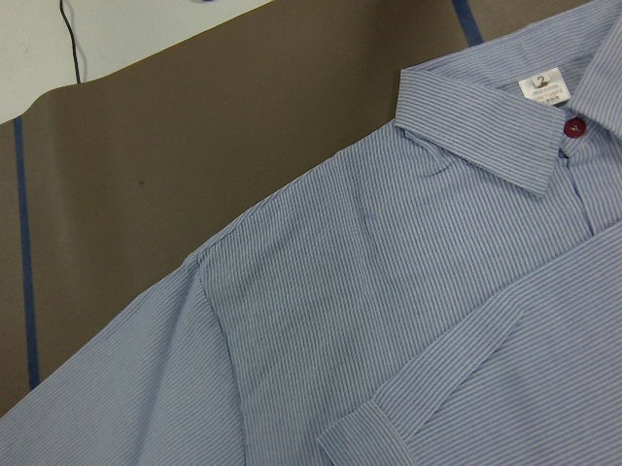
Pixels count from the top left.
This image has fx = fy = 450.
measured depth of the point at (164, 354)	33 centimeters.
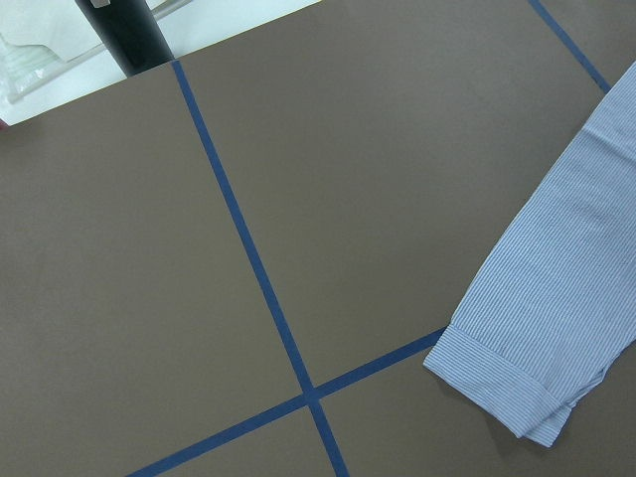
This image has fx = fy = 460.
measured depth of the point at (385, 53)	51 centimeters.
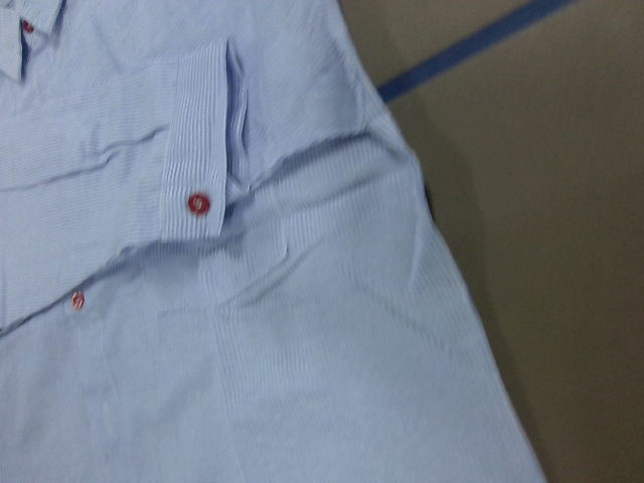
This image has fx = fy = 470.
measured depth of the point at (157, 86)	30 centimeters.
